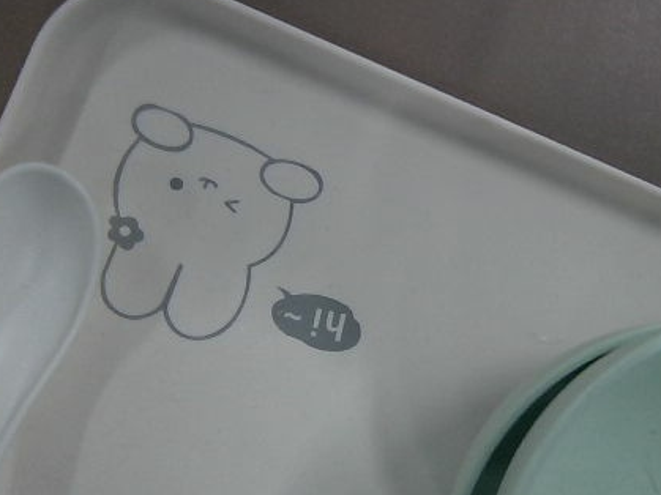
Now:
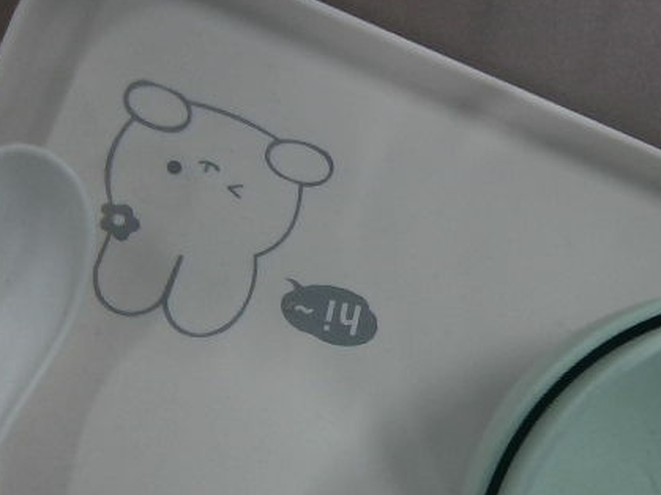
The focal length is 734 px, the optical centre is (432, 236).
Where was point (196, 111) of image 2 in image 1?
[197, 132]
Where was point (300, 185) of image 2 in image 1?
[291, 201]
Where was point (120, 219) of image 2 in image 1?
[126, 231]
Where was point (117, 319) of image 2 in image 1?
[121, 321]
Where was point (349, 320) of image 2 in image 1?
[334, 327]
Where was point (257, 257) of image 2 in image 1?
[251, 267]
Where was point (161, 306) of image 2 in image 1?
[162, 311]
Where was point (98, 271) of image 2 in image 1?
[105, 278]
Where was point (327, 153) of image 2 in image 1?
[317, 173]
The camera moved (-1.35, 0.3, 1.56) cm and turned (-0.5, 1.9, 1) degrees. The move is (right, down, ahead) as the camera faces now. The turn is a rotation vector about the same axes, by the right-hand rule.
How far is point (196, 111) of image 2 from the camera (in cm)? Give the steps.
Same point in image 1: (197, 132)
Lens distortion: small
Without the rotation = (197, 132) rotated by (0.5, -1.9, -1) degrees = (168, 129)
Parallax in x = 168 - 196 = -28 px
Pixels from centre = 168 - 432 = -264 px
Depth = (focal length * move right - pixels from centre * move ahead) / parallax = (734 * (-1.35) - (-264) * 1.56) / (-28) = (-990.9 - (-411.84)) / (-28) = -579.06 / (-28) = 20.7 cm
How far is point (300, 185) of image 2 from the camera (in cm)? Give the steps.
Same point in image 1: (291, 201)
Lens distortion: small
Without the rotation = (291, 201) rotated by (0.5, -1.9, -1) degrees = (265, 197)
Parallax in x = 265 - 300 = -35 px
Pixels from centre = 265 - 432 = -167 px
Depth = (focal length * move right - pixels from centre * move ahead) / parallax = (734 * (-1.35) - (-167) * 1.56) / (-35) = (-990.9 - (-260.52)) / (-35) = -730.38 / (-35) = 20.9 cm
